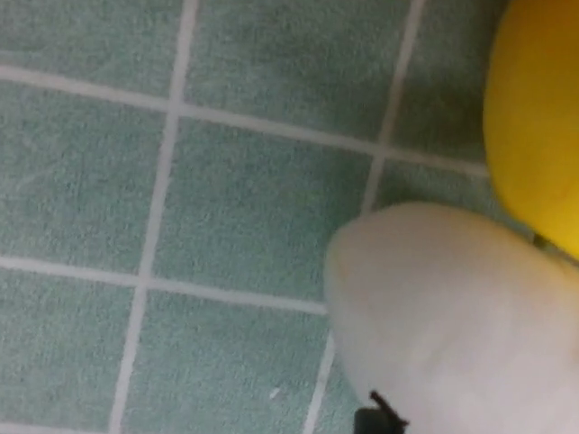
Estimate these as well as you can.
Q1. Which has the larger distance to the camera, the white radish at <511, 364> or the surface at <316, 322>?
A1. The surface at <316, 322> is further.

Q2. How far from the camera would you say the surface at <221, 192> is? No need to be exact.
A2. Looks like 19 centimetres.

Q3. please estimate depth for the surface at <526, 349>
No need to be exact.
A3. I'd say 16 centimetres.

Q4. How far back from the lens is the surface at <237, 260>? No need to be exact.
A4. About 19 centimetres.

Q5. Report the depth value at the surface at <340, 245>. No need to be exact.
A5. Estimated at 17 centimetres.

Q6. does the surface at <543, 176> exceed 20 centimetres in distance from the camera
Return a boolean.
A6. false

